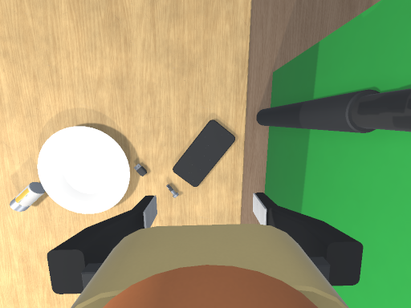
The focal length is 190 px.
What's the z-distance of pixel (224, 54) from the camera? 396mm
What's the z-distance of pixel (400, 207) from the camera? 363mm
What's the z-distance of the bolt at (172, 191) from the camera? 432mm
What's the z-distance of the phone at (204, 153) from the camera? 421mm
What's the z-distance of the plug at (140, 170) from the camera? 421mm
What's the z-distance of pixel (372, 166) from the camera? 425mm
